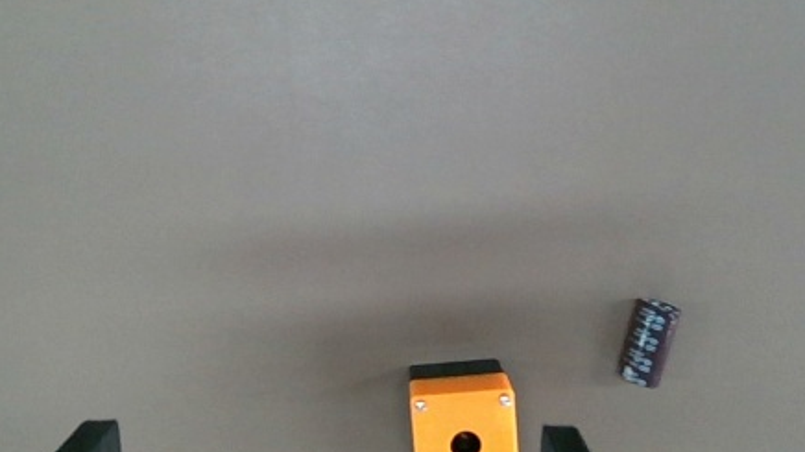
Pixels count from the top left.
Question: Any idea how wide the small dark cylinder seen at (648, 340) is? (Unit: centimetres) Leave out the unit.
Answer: 3.1

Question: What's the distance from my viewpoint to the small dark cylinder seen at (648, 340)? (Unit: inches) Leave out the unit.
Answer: 20.8

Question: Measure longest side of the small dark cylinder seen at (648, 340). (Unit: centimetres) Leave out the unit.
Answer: 6.4

